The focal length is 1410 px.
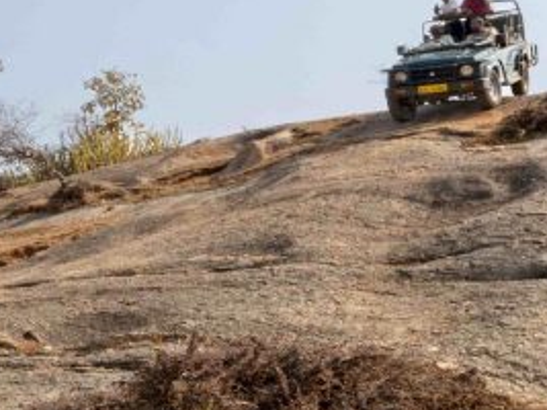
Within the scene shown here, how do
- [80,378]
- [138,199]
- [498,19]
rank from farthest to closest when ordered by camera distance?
[498,19]
[138,199]
[80,378]

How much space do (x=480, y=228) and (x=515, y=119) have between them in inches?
140

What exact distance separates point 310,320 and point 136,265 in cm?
220

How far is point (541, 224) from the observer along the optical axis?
377 inches

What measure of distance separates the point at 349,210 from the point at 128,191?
15.4 feet

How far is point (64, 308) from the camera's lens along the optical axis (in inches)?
346

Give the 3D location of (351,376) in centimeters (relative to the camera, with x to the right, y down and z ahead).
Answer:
(35, 77, 635)

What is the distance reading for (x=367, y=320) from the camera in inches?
318

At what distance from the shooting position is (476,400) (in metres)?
6.37

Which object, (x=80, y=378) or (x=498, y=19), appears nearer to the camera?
(x=80, y=378)

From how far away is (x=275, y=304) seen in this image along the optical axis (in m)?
8.51

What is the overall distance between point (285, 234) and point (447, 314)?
233 cm

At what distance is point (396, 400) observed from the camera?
20.3 ft

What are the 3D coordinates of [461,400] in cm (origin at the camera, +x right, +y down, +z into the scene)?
(85, 88, 634)

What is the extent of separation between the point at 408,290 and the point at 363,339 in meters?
1.20

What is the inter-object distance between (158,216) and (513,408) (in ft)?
20.7

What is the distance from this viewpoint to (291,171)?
1302 cm

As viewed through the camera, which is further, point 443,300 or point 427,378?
point 443,300

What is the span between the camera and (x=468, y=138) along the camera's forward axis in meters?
13.1

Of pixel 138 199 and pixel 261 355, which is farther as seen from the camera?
pixel 138 199

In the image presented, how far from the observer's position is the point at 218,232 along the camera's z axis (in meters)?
10.7

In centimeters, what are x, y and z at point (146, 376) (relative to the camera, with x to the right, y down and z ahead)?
(-56, 76, 622)

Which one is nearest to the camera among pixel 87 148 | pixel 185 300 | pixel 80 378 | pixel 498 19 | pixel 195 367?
pixel 195 367
